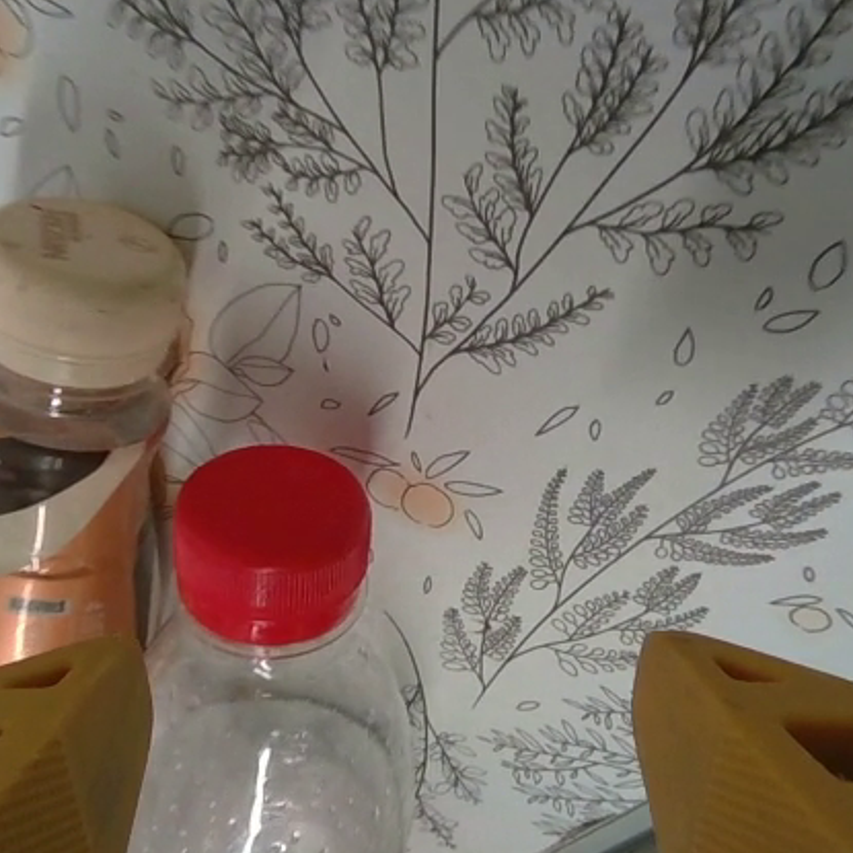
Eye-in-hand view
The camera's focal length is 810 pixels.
1. depth of the bottle located at 278,773
Measure in cm. Tell me briefly.
The bottle located at 278,773 sits 14.0 cm from the camera.
2. I'm wondering whether the red cap located at 274,518 is less wide than 6.5 cm. Answer yes or no.
yes
3. Distance of the red cap located at 274,518 from the lens in cm? Tell me briefly.
The camera is separated from the red cap located at 274,518 by 12.3 cm.
